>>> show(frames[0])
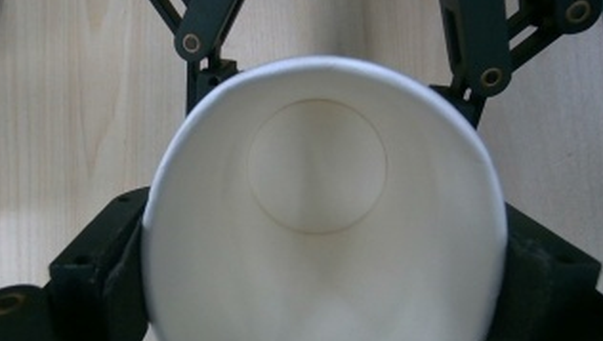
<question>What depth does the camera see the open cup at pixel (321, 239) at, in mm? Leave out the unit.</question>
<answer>141</answer>
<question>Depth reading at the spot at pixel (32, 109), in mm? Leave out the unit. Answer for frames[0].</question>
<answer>238</answer>
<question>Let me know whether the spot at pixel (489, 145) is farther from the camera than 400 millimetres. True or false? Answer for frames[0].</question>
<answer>False.</answer>
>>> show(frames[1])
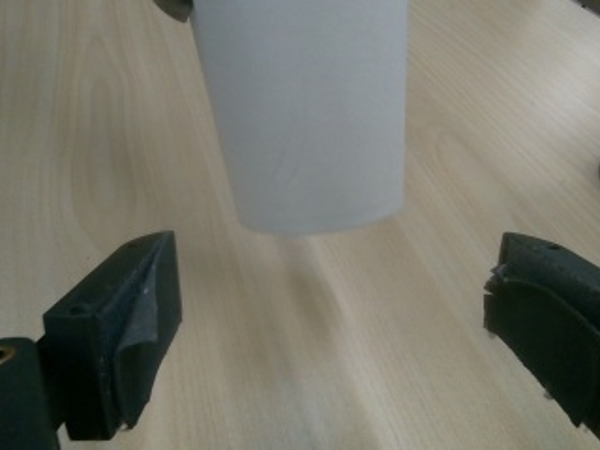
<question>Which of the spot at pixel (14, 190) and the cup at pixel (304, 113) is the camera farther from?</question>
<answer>spot at pixel (14, 190)</answer>
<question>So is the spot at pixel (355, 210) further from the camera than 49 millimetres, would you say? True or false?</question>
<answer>True.</answer>
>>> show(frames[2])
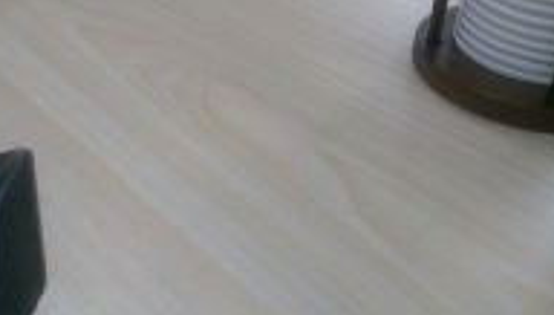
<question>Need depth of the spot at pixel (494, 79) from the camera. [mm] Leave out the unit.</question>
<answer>284</answer>
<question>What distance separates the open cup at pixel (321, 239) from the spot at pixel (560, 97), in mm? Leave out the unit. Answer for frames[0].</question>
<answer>130</answer>
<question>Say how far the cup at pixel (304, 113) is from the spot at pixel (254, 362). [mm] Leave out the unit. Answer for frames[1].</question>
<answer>89</answer>
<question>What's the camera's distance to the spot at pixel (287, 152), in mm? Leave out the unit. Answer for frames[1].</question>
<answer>107</answer>
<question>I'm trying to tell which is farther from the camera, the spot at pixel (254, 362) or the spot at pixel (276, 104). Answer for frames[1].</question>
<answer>spot at pixel (254, 362)</answer>
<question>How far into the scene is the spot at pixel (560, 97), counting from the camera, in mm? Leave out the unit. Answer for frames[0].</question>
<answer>191</answer>
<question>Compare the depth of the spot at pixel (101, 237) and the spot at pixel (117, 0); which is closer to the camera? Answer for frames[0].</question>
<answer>spot at pixel (101, 237)</answer>
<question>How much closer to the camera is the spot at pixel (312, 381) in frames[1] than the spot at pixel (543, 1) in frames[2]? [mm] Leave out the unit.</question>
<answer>117</answer>
